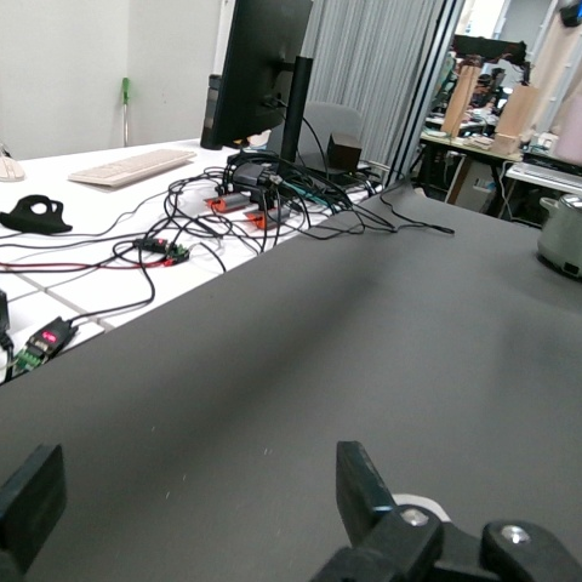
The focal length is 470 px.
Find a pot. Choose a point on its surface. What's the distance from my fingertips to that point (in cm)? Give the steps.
Where the fingertips would meet: pixel (202, 473), depth ≈ 16.4 cm
Pot: pixel (576, 239), depth ≈ 98.0 cm
Forward = object depth - fingertip depth = 98.0 - 16.4 = 81.6 cm
Right of the fingertips ≈ 73.6 cm
Down from the fingertips ≈ -18.2 cm
Total distance = √(forward² + right² + down²) = √(81.6² + 73.6² + (-18.2)²) = 111.4 cm
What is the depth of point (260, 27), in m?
0.929
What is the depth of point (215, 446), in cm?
44.5
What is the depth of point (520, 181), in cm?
232.5
